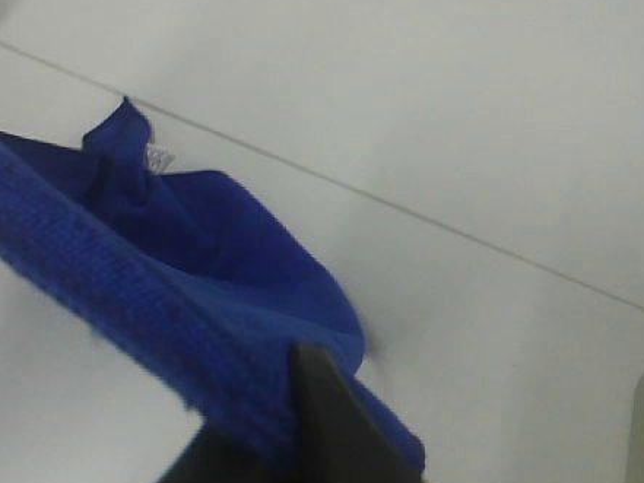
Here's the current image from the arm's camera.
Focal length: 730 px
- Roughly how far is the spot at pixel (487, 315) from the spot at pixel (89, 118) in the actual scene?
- 37.3 cm.
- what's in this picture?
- a crumpled blue cloth with a small white tag lies on a white surface with a thin line across it, with a blurry dark shape at the bottom edge.
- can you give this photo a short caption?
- blue cloth on a white surface
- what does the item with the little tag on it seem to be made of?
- it looks like soft fabric.
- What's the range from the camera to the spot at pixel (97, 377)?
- 53.8 cm.
